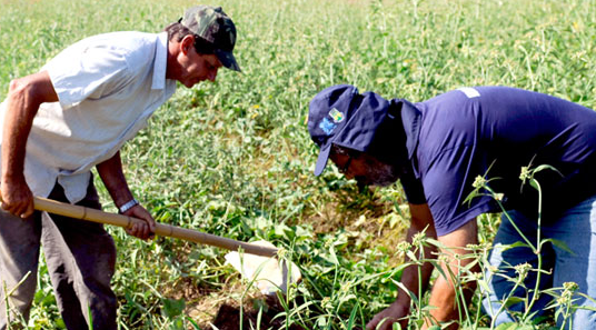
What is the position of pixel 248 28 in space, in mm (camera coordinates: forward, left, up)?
(7214, 538, 1485)

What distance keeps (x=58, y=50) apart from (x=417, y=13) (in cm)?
415

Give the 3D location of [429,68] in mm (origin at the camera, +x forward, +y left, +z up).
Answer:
(4377, -876, 640)

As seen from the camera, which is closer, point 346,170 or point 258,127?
point 346,170

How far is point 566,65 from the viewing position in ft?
14.3

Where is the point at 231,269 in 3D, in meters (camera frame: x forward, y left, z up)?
(3.60, 0.37, -0.58)

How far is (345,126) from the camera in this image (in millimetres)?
2204

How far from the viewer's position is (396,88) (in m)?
4.60

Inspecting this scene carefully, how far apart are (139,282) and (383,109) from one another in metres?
1.84

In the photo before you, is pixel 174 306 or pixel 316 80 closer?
pixel 174 306

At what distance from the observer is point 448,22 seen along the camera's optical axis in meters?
5.82

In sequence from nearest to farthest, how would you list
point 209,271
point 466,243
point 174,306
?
point 466,243, point 174,306, point 209,271

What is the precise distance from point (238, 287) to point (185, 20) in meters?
1.50

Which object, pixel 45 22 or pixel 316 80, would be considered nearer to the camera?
pixel 316 80

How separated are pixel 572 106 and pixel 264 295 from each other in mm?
1688

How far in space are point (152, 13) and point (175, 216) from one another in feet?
21.4

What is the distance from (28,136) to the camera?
2610 millimetres

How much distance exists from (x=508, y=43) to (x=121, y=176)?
3.66m

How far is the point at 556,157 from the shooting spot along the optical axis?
7.34ft

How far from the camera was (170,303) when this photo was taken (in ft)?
9.93

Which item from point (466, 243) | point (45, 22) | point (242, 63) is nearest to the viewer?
point (466, 243)

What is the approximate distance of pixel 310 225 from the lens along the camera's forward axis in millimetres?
3888

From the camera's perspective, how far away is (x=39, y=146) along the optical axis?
108 inches
